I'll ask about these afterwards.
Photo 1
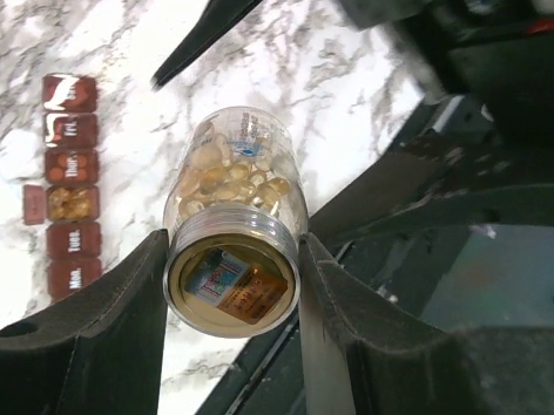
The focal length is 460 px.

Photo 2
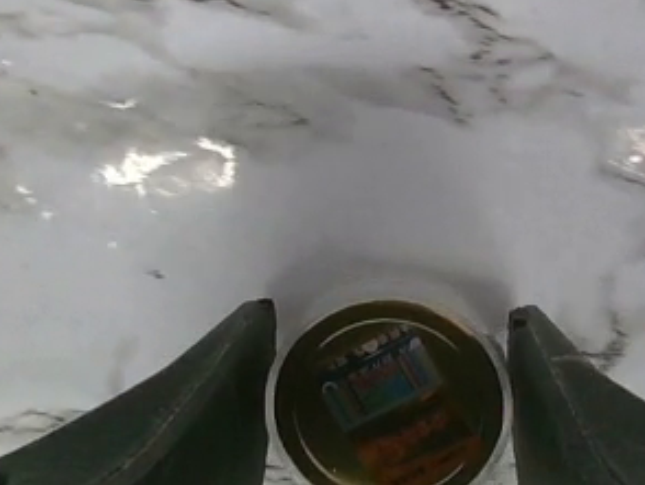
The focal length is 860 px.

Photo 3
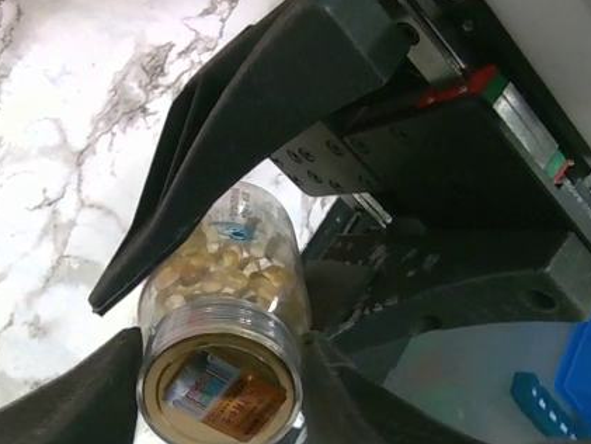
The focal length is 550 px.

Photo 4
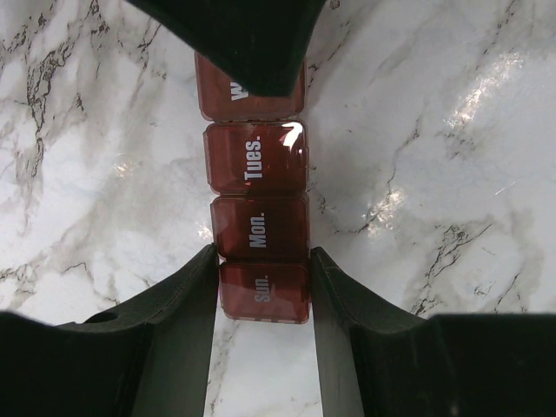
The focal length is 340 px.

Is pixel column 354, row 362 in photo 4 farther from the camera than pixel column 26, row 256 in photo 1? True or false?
false
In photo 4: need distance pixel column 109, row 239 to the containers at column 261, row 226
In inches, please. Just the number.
3.6
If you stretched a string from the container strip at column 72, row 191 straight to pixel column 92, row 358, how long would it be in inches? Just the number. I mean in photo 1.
12.1
